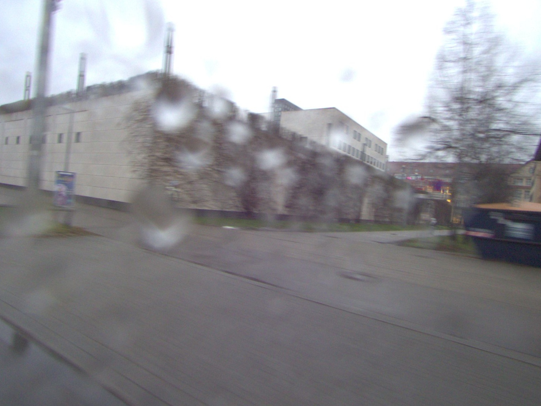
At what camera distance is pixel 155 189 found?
1620 centimetres

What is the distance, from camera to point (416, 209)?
2369 inches

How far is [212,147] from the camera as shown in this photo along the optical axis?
18.9m

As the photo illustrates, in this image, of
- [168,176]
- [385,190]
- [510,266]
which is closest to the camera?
[510,266]

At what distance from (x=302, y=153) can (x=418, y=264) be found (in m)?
19.1

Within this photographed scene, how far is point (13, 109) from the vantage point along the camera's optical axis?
28.0m

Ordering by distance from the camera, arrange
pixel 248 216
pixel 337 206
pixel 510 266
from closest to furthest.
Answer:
pixel 510 266 → pixel 248 216 → pixel 337 206

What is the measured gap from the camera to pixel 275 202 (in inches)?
956

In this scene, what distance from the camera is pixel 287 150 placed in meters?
25.1

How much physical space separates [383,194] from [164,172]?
112 ft

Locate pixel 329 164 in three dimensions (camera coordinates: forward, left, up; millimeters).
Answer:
(30907, -5526, 3394)

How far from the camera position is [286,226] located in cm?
1873

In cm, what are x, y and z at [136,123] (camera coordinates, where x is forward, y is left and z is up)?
(1680, 663, 379)

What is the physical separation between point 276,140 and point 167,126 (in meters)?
9.22

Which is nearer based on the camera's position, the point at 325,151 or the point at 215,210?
the point at 215,210

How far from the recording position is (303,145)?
28466 millimetres

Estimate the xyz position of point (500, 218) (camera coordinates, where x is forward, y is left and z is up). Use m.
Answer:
(11.45, -8.05, -0.53)

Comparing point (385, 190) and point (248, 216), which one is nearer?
point (248, 216)

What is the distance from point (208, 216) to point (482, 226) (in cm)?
1332

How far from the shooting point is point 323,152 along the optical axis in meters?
30.6

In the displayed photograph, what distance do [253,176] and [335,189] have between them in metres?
12.6

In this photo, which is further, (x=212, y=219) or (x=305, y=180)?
(x=305, y=180)

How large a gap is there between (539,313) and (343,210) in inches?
1152
